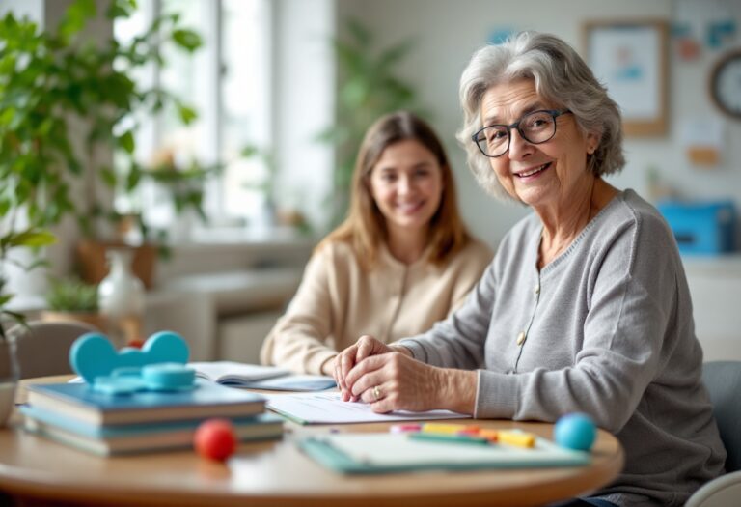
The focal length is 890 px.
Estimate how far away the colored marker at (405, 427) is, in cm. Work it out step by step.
Edge pixels: (389, 428), (421, 427)
Real size across the view ≈ 4.6 cm
Size in pixels = √((421 - 389)² + (428 - 427)²) = 32 px
Depth = focal length × real size / size in pixels = 890 × 4.6 / 32 = 127.9 cm
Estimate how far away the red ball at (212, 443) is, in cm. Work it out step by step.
Edge pixels: (194, 440), (237, 440)
Real size across the view ≈ 5.3 cm
Size in pixels = 237 - 194 = 43 px
Depth = focal length × real size / size in pixels = 890 × 5.3 / 43 = 109.7 cm
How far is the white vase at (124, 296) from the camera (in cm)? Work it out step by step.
Edge pixels: (126, 247), (126, 344)
Real size across the view ≈ 32.4 cm
Size in pixels = 344 - 247 = 97 px
Depth = focal length × real size / size in pixels = 890 × 32.4 / 97 = 297.3 cm
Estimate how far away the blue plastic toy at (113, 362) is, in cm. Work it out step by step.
Edge pixels: (70, 362), (185, 340)
Real size across the view ≈ 16.7 cm
Size in pixels = √((185 - 70)² + (362 - 340)²) = 117 px
Depth = focal length × real size / size in pixels = 890 × 16.7 / 117 = 127.0 cm
